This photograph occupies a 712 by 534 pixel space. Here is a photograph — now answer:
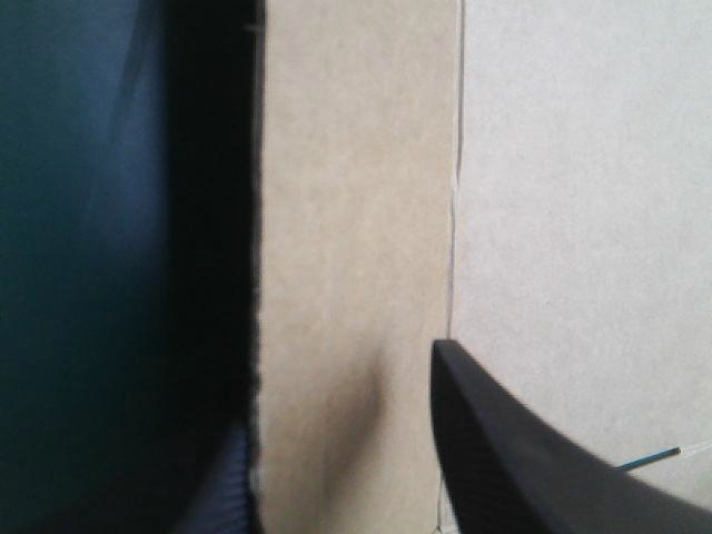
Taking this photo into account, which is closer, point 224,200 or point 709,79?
point 224,200

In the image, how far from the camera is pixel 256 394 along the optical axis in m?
0.094

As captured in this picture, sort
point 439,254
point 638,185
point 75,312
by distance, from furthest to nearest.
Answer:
1. point 638,185
2. point 439,254
3. point 75,312

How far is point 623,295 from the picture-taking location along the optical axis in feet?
0.672

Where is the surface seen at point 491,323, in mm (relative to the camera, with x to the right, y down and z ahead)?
(45, 27, 179)

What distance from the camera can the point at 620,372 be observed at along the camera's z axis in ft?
0.686

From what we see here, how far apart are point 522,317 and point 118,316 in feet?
0.409

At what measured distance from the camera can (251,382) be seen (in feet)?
0.319

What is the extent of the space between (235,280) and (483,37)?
10.2 cm

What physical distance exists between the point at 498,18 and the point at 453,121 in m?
0.035

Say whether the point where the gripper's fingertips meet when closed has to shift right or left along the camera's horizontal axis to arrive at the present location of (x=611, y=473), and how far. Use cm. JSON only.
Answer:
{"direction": "right", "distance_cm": 3.1}

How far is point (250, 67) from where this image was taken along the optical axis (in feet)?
0.452

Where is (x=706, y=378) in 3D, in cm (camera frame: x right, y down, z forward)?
(14.9, 5.8, 23.3)

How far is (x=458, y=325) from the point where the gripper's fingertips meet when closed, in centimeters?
6.3

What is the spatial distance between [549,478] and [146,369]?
10.0 cm

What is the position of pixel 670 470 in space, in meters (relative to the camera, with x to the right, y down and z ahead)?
(0.131, 0.095, 0.229)

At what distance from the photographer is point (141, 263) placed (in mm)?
132

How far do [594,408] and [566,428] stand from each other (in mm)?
15

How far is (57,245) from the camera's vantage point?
12.4 cm

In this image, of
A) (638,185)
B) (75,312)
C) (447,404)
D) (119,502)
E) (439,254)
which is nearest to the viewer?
(119,502)

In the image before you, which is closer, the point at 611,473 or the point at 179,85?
the point at 611,473

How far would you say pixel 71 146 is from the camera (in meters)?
0.124

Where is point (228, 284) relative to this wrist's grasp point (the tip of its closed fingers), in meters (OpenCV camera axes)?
(-0.033, -0.020, 0.022)

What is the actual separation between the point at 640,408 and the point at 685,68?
13.0 centimetres

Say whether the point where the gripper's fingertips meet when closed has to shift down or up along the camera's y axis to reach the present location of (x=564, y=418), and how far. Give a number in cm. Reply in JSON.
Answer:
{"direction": "down", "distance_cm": 3.3}

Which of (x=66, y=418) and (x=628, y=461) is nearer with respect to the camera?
(x=66, y=418)

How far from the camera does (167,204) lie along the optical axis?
0.133m
